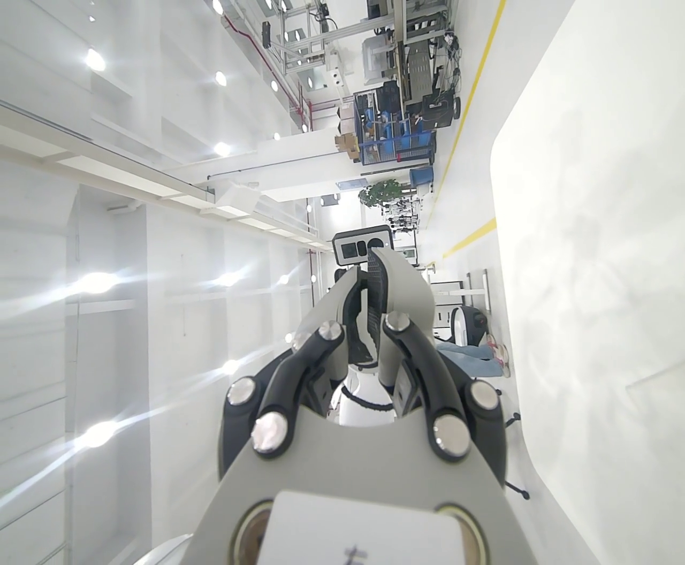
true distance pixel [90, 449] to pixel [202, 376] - 135.0 cm
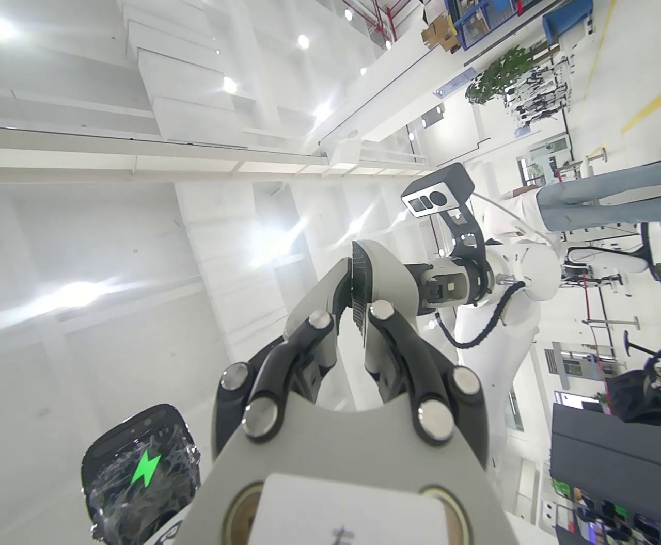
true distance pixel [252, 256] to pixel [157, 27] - 400.2 cm
